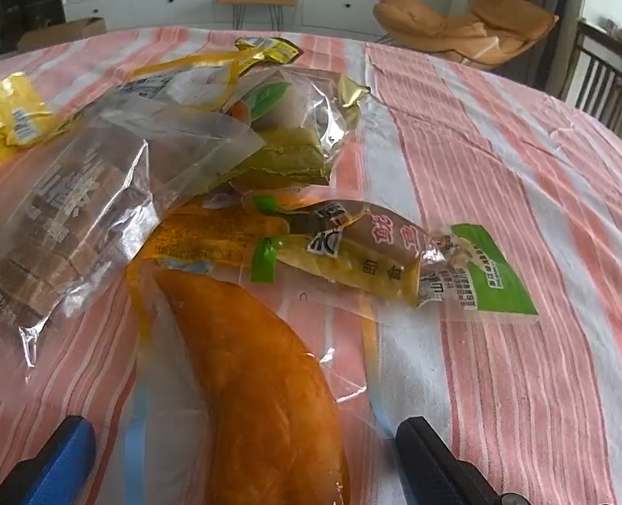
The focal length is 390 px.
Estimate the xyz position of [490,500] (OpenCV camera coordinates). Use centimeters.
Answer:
(4.3, 5.2, 6.7)

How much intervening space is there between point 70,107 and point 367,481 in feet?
1.123

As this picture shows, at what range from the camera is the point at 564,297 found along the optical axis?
172 mm

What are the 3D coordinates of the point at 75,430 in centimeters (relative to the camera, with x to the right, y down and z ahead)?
(-6.3, 4.8, 8.4)

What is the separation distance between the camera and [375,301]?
15.2 centimetres

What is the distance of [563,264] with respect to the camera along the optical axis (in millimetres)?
190

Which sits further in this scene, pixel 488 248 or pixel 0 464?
pixel 488 248

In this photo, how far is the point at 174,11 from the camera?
2.264m

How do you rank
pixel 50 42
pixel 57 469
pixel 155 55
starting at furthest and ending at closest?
pixel 50 42
pixel 155 55
pixel 57 469

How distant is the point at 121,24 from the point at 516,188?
3.041 m

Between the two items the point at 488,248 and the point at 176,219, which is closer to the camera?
the point at 176,219

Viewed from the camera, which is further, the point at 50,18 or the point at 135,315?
the point at 50,18

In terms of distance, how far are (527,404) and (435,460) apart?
6.6cm

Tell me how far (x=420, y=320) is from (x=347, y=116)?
0.388ft

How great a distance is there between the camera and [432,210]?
20.3 cm

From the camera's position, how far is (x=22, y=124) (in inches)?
8.20

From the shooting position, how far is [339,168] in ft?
0.723

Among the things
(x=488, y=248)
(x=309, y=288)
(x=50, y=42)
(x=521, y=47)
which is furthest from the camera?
(x=50, y=42)

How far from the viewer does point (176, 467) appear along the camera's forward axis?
0.316 ft

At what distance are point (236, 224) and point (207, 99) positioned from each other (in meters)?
0.065

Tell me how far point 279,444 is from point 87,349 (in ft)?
0.268

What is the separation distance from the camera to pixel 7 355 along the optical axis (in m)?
0.111

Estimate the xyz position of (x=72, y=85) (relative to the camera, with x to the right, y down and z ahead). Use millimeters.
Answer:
(-226, -180, 315)
